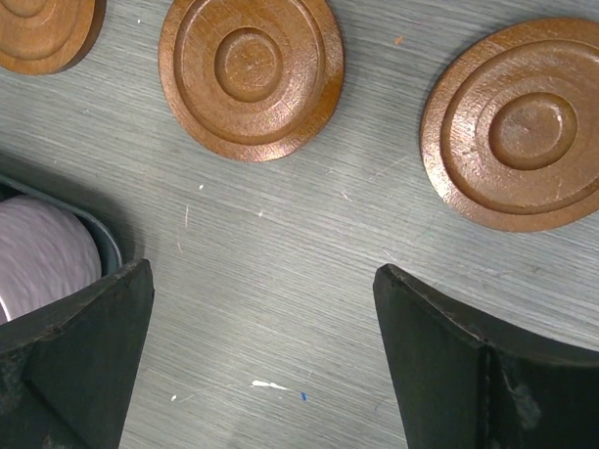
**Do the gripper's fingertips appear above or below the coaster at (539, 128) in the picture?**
Below.

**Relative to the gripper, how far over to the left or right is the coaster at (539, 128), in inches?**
5.6 inches to the right.

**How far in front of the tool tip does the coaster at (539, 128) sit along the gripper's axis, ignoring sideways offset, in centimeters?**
Approx. 9.4 centimeters.

